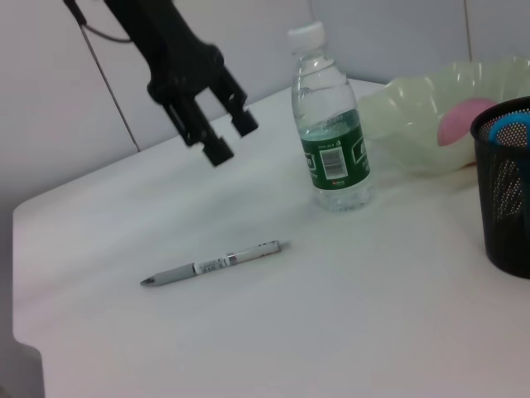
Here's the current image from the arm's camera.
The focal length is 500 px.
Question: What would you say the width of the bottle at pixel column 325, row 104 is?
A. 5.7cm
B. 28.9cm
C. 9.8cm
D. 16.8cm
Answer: A

